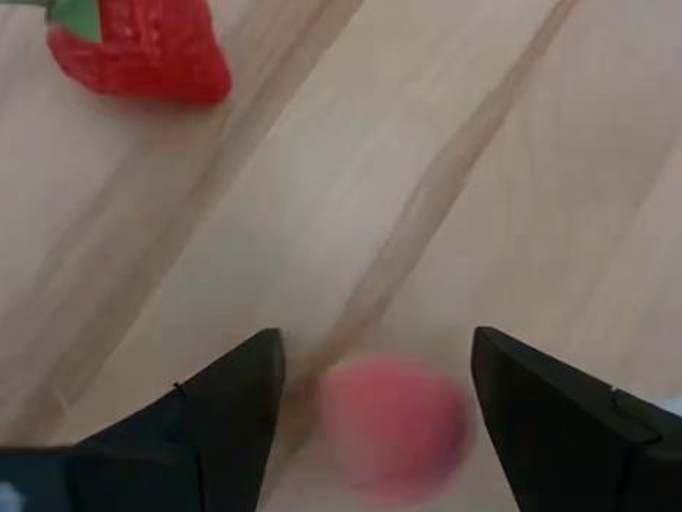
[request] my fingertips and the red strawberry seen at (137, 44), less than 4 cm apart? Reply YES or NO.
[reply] NO.
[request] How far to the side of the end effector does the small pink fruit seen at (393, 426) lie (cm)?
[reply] 0.5 cm right.
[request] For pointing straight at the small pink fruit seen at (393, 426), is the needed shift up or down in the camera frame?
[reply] Down.
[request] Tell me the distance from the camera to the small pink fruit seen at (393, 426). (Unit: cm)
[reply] Around 11.3 cm.
